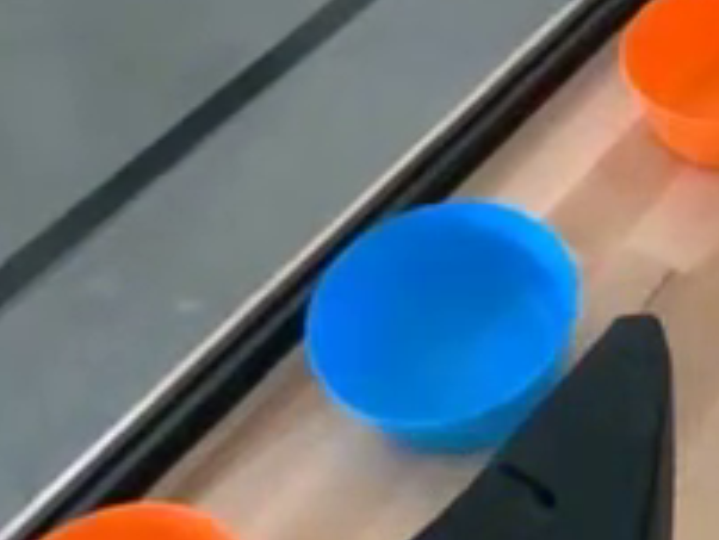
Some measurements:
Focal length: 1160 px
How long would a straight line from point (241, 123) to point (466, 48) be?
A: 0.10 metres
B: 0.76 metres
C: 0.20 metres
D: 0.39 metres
D
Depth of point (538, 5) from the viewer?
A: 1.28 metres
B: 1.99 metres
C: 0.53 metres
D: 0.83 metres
B
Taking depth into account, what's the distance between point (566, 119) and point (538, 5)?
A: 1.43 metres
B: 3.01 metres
A
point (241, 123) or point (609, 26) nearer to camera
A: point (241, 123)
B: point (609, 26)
B
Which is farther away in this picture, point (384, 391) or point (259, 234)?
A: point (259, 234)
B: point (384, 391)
A
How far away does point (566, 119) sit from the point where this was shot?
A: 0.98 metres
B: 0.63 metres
B
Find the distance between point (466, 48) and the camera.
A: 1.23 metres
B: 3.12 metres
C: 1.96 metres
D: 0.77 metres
C
